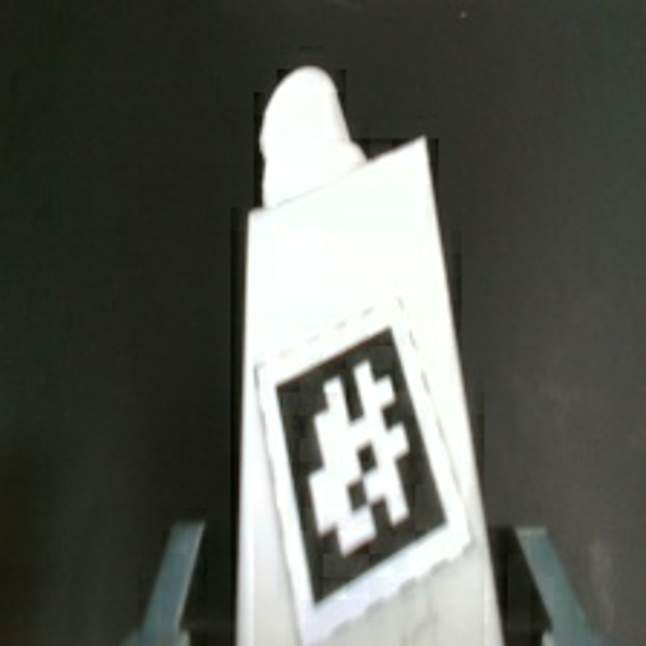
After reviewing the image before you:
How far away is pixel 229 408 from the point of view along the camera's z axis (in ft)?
0.484

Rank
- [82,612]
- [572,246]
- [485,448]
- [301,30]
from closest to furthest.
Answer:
[82,612] < [485,448] < [572,246] < [301,30]

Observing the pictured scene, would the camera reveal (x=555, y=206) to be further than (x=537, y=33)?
No

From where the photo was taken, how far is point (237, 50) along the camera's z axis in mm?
192

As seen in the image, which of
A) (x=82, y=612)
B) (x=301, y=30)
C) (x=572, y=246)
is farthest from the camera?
(x=301, y=30)

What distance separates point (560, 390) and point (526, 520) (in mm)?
31

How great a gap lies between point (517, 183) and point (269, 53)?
4.17 inches

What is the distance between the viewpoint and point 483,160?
0.184 metres

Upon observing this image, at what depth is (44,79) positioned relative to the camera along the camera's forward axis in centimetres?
18.2

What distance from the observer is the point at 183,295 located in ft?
0.519

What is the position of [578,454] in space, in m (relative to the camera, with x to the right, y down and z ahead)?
(0.083, 0.025, 0.151)

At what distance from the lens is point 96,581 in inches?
5.14

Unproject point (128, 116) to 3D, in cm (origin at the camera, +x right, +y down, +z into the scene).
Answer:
(-7.8, -4.4, 17.9)

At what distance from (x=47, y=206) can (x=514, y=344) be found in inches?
6.66

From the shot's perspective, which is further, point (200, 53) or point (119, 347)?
point (200, 53)

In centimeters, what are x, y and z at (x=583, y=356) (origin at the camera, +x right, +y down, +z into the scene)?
(9.0, 0.8, 16.1)

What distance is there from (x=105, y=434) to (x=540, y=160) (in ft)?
0.561

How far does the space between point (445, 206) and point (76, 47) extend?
154 millimetres

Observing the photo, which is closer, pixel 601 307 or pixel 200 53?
pixel 601 307

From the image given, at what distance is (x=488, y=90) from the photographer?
19.5 cm

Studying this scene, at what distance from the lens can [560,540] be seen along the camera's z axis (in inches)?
5.60

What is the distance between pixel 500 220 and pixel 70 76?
17.3 cm

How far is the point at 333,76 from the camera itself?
19.1cm
